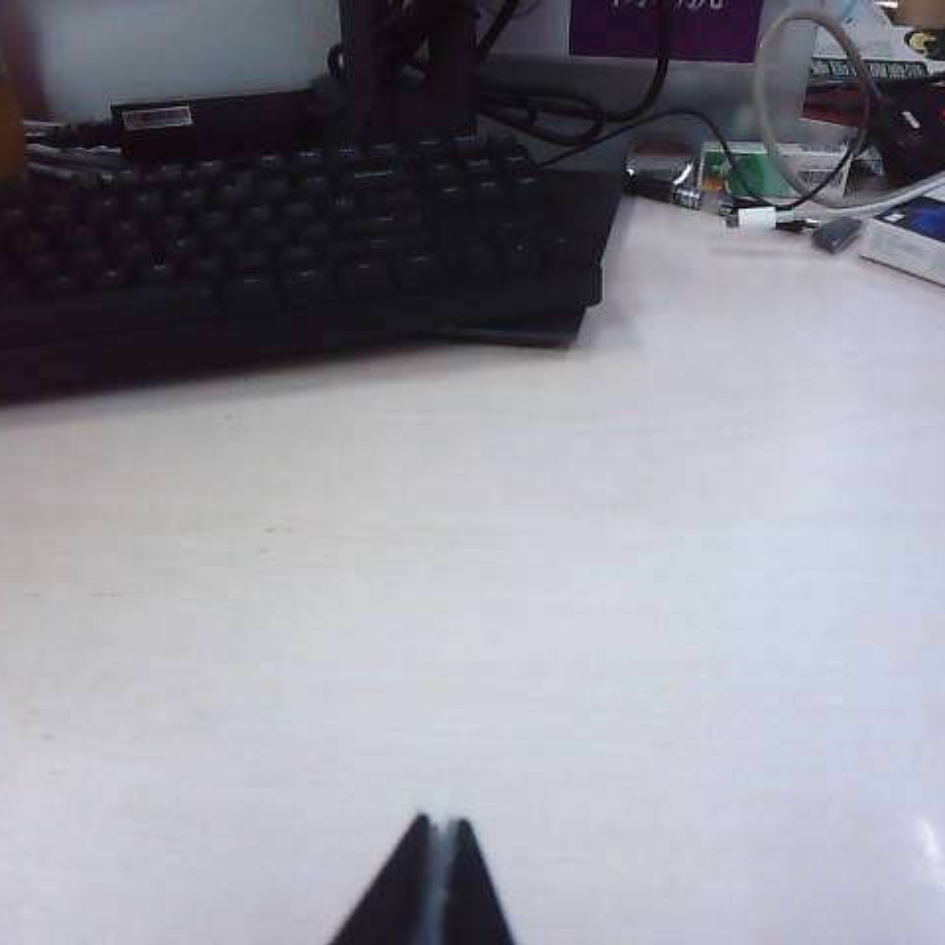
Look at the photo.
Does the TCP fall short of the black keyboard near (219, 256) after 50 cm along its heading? No
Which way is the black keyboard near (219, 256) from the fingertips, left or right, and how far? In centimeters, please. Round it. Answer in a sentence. My estimate is 13 cm left.
